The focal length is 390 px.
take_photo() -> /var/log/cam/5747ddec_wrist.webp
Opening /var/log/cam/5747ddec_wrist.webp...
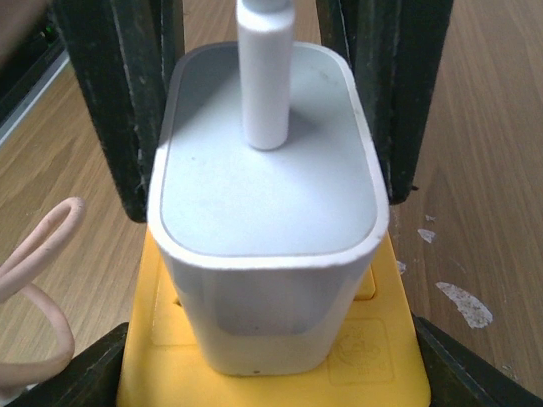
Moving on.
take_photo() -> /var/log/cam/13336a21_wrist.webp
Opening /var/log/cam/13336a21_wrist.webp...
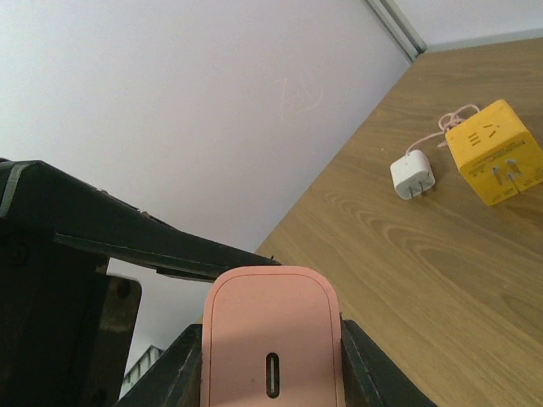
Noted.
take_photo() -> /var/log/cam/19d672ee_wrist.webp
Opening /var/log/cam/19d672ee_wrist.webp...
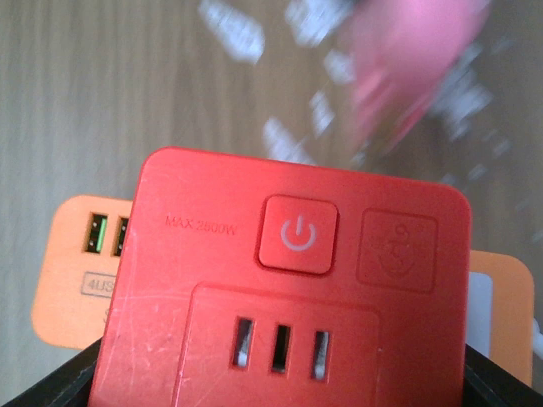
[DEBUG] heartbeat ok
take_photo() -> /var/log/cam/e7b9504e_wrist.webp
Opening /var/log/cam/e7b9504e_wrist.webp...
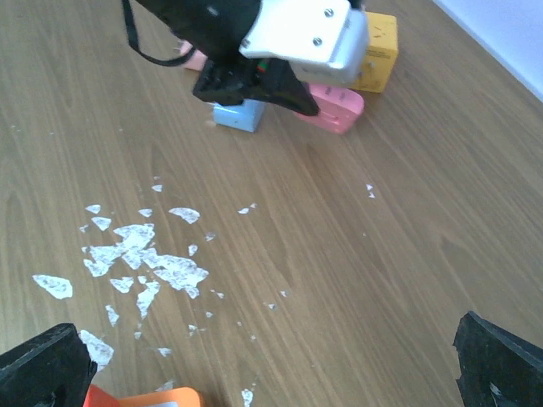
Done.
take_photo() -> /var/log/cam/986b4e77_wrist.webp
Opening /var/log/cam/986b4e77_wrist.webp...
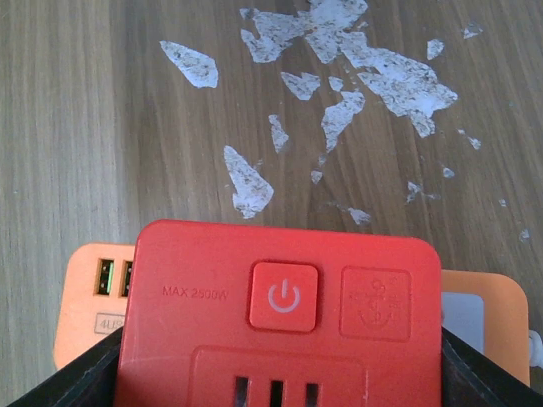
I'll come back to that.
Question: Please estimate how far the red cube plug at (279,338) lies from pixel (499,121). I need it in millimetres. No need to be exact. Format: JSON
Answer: {"estimate_mm": 150}

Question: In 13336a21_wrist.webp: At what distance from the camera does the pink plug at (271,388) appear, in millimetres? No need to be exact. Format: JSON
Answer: {"estimate_mm": 75}

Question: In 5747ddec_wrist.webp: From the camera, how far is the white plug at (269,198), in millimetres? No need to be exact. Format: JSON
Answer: {"estimate_mm": 44}

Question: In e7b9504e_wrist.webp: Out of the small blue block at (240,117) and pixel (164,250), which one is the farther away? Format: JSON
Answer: {"estimate": "small blue block at (240,117)"}

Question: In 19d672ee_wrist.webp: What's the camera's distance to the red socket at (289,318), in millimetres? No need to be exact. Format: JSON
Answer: {"estimate_mm": 61}

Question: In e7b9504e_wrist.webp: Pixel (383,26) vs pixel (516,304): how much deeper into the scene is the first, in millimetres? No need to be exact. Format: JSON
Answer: {"estimate_mm": 86}

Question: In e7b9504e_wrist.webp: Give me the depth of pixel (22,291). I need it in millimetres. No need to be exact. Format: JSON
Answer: {"estimate_mm": 307}

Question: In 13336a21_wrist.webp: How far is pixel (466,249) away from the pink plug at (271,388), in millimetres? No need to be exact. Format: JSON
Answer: {"estimate_mm": 332}

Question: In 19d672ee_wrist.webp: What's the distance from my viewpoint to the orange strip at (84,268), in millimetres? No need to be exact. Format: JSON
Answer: {"estimate_mm": 120}

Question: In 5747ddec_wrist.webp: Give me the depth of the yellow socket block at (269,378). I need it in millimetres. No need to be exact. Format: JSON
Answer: {"estimate_mm": 71}

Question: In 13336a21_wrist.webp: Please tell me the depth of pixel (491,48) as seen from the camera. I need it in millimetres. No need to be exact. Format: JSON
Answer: {"estimate_mm": 517}

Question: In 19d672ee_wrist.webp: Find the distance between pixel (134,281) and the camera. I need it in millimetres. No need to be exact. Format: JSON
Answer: {"estimate_mm": 62}

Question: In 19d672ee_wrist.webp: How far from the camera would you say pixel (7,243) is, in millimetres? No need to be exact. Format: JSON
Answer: {"estimate_mm": 151}

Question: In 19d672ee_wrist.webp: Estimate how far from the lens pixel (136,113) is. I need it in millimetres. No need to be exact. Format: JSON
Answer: {"estimate_mm": 166}

